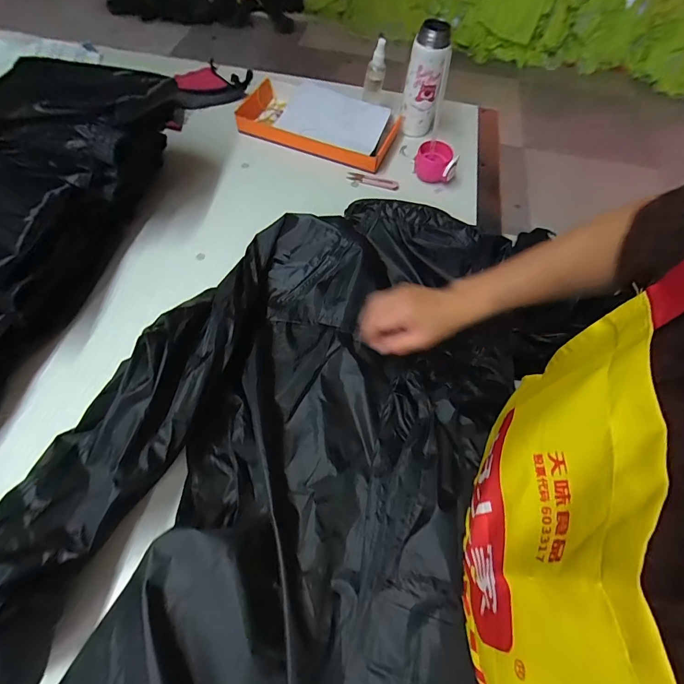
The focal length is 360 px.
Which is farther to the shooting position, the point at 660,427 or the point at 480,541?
the point at 480,541

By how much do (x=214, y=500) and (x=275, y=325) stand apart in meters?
0.251

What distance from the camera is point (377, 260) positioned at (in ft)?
1.963

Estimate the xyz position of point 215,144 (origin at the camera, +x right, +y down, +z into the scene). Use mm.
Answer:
(-256, -398, 734)

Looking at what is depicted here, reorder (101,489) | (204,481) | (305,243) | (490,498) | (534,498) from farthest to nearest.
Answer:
(305,243)
(204,481)
(101,489)
(490,498)
(534,498)

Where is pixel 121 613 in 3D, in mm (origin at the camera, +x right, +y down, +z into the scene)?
(-209, 257, 339)

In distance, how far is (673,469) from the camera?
176 millimetres

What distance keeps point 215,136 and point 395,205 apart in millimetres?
409

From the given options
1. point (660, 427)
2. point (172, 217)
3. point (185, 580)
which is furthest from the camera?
point (172, 217)

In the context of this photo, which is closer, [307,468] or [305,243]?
[307,468]

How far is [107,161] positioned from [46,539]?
1.526ft

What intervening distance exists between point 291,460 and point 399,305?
0.227 metres

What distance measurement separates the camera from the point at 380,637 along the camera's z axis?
0.339 meters

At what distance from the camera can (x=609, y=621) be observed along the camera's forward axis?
0.161 meters

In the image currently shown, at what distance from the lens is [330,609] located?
37.3cm

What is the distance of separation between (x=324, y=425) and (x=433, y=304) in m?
0.200

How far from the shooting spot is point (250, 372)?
48.6cm

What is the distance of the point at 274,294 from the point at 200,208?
25.2 cm

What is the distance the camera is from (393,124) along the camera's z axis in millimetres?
774

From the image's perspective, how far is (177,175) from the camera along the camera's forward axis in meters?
0.673

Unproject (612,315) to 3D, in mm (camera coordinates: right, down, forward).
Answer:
(172, -17, 236)

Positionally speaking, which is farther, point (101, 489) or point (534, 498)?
point (101, 489)

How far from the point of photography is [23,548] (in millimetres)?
329
